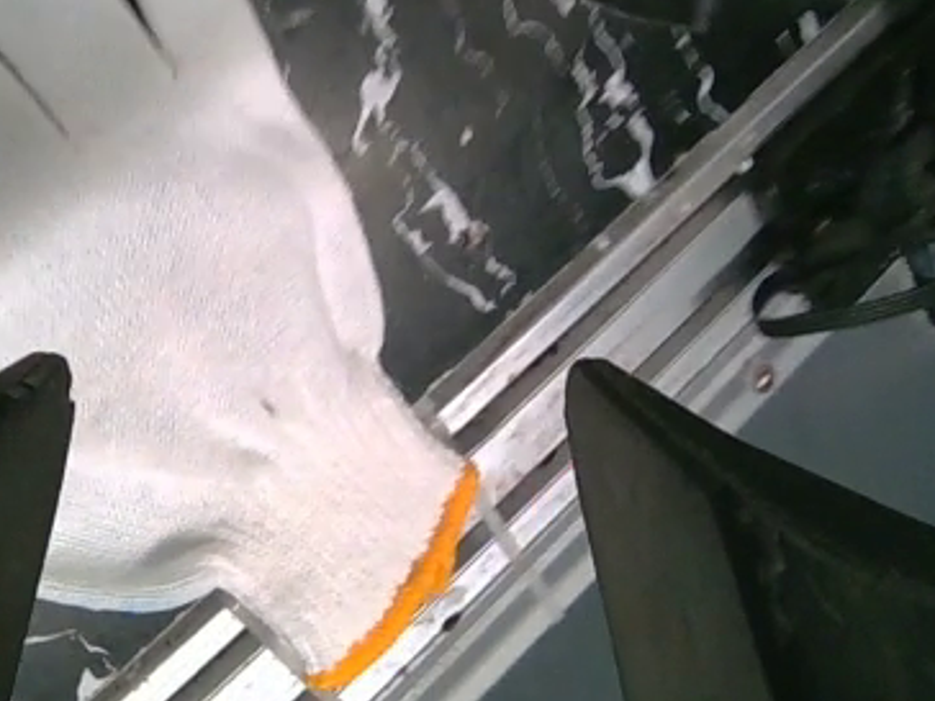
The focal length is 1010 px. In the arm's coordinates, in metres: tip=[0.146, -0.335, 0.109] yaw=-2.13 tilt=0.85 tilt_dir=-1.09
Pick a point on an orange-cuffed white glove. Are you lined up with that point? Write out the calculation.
Orange-cuffed white glove: pixel (86, 219)
Going straight down, the gripper lands at: (115, 277)
Offset right in the picture ≈ -0.006 m
Offset up in the picture ≈ 0.014 m
Picture right, in the arm's axes = (cos(yaw), sin(yaw)) = (cos(-2.13), sin(-2.13)) = (-0.531, -0.848)
Picture up, in the arm's axes = (-sin(yaw), cos(yaw)) = (0.848, -0.531)
Move = offset right × picture right + offset up × picture up = -0.006 × (-0.531, -0.848) + 0.014 × (0.848, -0.531) = (0.015, -0.002) m
New position = tip + move = (0.146, -0.335) + (0.015, -0.002) = (0.161, -0.337) m
Distance to move = √(0.015² + (-0.002)²) = 0.015 m
Lined up (within 0.02 m)? 0.015 < 0.02, so yes
